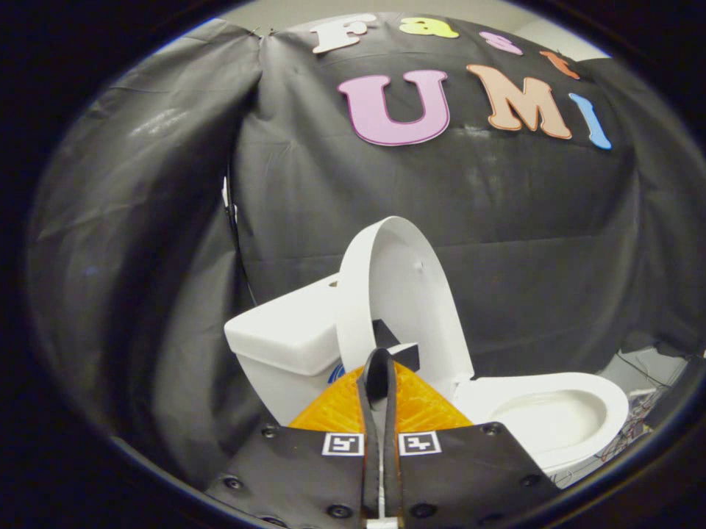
<question>Say the depth of the surface at (360, 441). Use a full sentence.</question>
<answer>The scene depth at the surface at (360, 441) is 6.0 cm.</answer>
<question>Say the depth of the surface at (304, 244). Use a full sentence.</question>
<answer>The scene depth at the surface at (304, 244) is 62.1 cm.</answer>
<question>Say the depth of the surface at (452, 102). Use a full sentence.</question>
<answer>The scene depth at the surface at (452, 102) is 47.1 cm.</answer>
<question>Say the depth of the surface at (579, 221). Use a full sentence.</question>
<answer>The scene depth at the surface at (579, 221) is 48.6 cm.</answer>
<question>Say the depth of the surface at (361, 208). Use a full sentence.</question>
<answer>The scene depth at the surface at (361, 208) is 59.0 cm.</answer>
<question>Say the depth of the surface at (487, 222). Use a full sentence.</question>
<answer>The scene depth at the surface at (487, 222) is 54.4 cm.</answer>
<question>Checking: how far is the surface at (348, 393) from my camera right now? Use a full sentence.</question>
<answer>Seen from the camera, the surface at (348, 393) lies at a depth of 10.3 cm.</answer>
